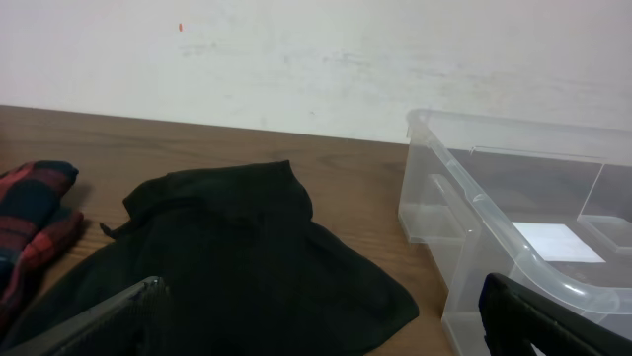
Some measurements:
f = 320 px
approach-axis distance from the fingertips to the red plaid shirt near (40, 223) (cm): 16.6
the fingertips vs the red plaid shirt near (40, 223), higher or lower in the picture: lower
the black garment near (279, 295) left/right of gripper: left
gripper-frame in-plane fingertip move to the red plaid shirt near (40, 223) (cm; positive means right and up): [-24.8, -8.9]
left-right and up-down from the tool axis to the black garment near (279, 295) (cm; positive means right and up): [-2.8, -11.4]
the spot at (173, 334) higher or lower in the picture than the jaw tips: lower
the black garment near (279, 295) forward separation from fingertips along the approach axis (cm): 10.8
